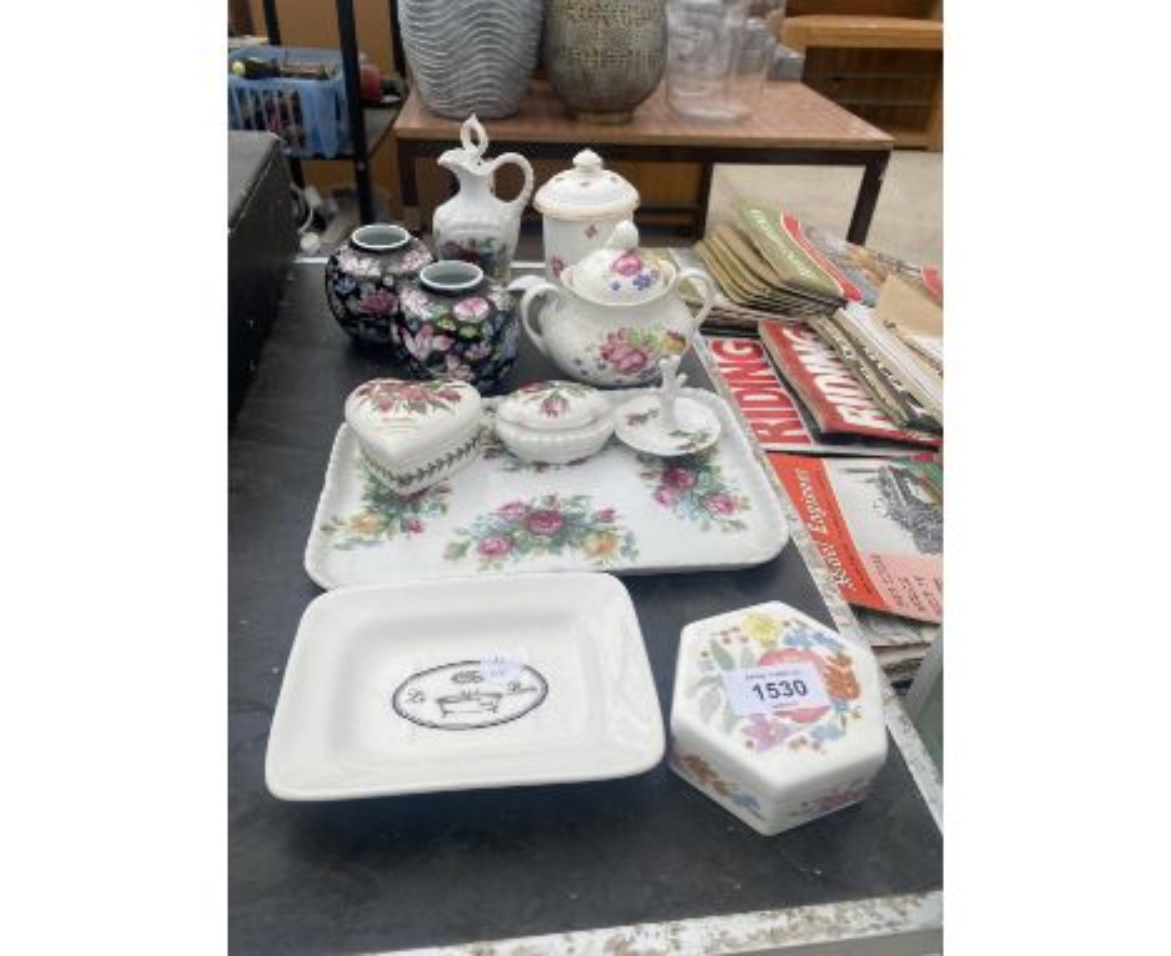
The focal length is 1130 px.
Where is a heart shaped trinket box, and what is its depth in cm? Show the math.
Location: (416, 429)
Edges: (346, 421), (479, 434)
Span in the image = √((479 - 346)² + (434 - 421)²) = 134 px
Real span ≈ 8.1 cm
Distance = focal length × real span / span in the image = 1130 × 8.1 / 134 = 68.3 cm
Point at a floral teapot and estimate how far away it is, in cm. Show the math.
Location: (616, 314)
Edges: (529, 334), (714, 291)
Span in the image = √((714 - 529)² + (334 - 291)²) = 190 px
Real span ≈ 13.2 cm
Distance = focal length × real span / span in the image = 1130 × 13.2 / 190 = 78.5 cm
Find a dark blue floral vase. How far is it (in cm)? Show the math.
Location: (459, 326)
Edges: (419, 274), (504, 376)
Span in the image = √((504 - 419)² + (376 - 274)²) = 133 px
Real span ≈ 9.1 cm
Distance = focal length × real span / span in the image = 1130 × 9.1 / 133 = 77.3 cm
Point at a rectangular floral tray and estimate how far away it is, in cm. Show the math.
Location: (551, 514)
Edges: (311, 534), (776, 499)
Span in the image = √((776 - 311)² + (534 - 499)²) = 466 px
Real span ≈ 28.7 cm
Distance = focal length × real span / span in the image = 1130 × 28.7 / 466 = 69.6 cm
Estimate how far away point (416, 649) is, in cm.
60.7
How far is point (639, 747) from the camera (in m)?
0.538
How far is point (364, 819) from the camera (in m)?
0.530
